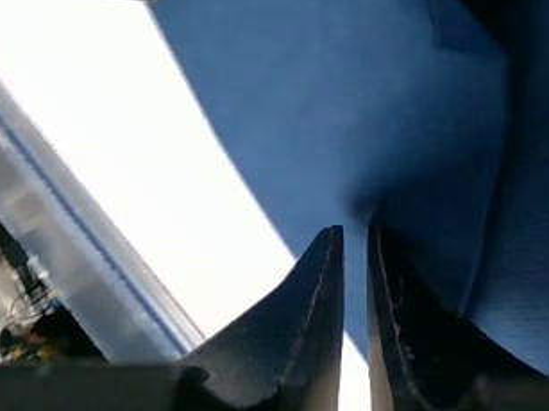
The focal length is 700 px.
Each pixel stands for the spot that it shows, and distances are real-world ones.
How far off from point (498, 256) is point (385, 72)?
0.137 feet

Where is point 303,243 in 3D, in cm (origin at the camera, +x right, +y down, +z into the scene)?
(0.8, 1.0, 18.1)

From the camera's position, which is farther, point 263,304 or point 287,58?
point 287,58

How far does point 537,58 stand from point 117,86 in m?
0.185

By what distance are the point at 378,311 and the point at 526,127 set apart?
0.038 meters

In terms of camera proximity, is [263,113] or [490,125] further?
[263,113]

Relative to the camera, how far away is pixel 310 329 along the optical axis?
0.316 ft

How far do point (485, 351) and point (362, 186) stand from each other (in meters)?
0.068

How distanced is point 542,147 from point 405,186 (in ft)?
0.113

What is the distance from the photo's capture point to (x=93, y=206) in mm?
409

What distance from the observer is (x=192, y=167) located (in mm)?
242

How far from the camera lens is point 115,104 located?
0.269 metres

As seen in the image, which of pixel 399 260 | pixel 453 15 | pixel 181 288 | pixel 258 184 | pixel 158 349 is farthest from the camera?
pixel 158 349

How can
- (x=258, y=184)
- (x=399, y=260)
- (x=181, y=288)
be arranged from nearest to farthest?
1. (x=399, y=260)
2. (x=258, y=184)
3. (x=181, y=288)

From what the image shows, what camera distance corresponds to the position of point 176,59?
0.594ft

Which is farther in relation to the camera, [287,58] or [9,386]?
[287,58]

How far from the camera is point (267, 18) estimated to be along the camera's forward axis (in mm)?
140

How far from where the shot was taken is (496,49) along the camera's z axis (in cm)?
9.8

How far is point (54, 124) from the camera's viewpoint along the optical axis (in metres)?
0.370

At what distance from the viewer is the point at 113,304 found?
0.570 meters

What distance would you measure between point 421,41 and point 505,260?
0.047 meters

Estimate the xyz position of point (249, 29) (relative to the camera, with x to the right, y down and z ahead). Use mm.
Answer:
(-5, -38, 148)

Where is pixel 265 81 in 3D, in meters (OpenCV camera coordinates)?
(-0.002, -0.028, 0.154)
